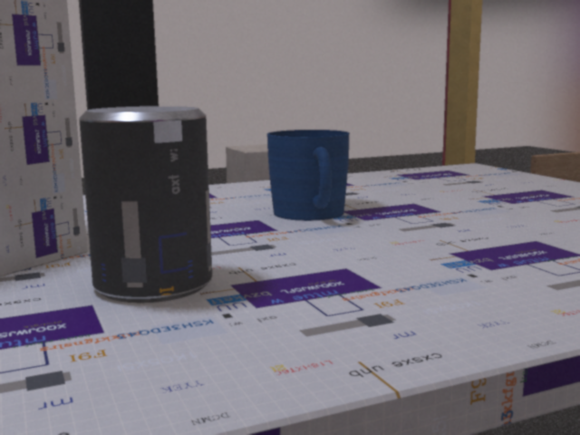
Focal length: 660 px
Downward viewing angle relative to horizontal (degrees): 12°
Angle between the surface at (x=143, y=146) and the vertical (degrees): 0°
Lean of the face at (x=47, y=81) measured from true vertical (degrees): 0°
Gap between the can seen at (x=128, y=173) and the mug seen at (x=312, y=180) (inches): 5.9 inches
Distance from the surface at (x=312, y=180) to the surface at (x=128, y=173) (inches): 9.5 inches
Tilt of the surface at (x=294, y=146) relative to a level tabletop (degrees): 89°
